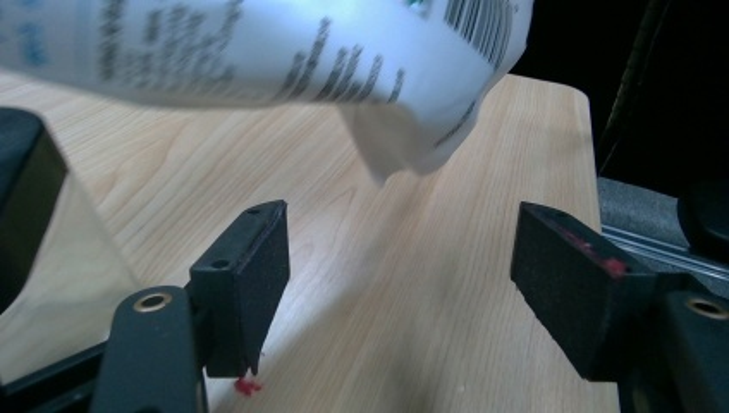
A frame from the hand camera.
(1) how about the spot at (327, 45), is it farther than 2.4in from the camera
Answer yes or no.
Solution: Yes.
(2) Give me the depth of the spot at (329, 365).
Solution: ~5.4in.
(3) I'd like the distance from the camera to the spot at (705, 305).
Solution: ~2.4in.
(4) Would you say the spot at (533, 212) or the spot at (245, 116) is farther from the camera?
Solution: The spot at (245, 116).
